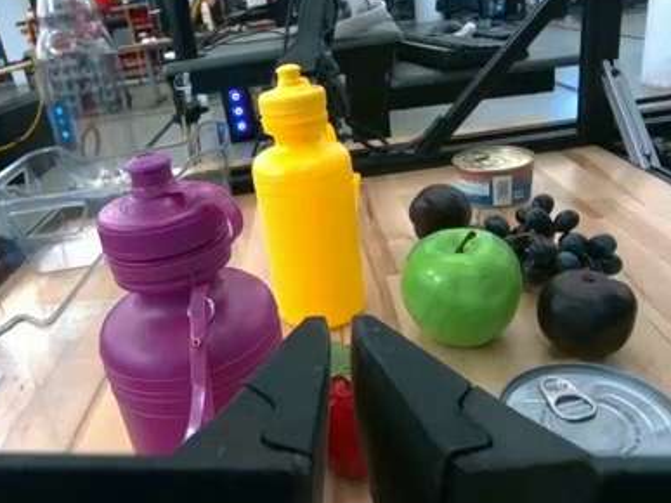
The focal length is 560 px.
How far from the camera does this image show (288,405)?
0.069 meters

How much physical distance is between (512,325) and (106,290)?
375mm

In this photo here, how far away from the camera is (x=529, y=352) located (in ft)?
1.268

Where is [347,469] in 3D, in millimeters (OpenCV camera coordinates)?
(6, 114, 298)

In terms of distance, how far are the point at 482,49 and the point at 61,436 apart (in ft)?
3.100

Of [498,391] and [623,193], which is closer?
[498,391]

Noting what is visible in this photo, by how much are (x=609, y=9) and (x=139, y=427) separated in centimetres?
73.7

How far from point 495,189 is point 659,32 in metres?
4.049

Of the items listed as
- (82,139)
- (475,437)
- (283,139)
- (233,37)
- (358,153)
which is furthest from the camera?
(233,37)

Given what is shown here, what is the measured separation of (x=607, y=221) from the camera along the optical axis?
1.838 feet

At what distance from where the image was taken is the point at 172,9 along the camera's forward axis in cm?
104.5

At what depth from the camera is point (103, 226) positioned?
0.184 meters

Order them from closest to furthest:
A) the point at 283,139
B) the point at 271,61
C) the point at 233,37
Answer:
1. the point at 283,139
2. the point at 271,61
3. the point at 233,37

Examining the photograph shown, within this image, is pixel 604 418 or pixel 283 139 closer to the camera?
pixel 604 418

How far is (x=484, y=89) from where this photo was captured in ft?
2.370

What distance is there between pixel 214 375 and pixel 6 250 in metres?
0.548

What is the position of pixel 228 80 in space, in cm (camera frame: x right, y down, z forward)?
(-21.1, -33.4, 107.5)

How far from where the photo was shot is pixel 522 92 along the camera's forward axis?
976 mm

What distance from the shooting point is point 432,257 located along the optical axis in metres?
0.385

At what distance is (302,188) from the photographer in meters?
0.386

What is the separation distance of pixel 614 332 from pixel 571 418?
8.7 centimetres

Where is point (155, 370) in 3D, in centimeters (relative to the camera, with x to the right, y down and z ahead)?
(-6.3, 4.1, 19.1)

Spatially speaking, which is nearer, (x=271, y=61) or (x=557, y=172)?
(x=557, y=172)
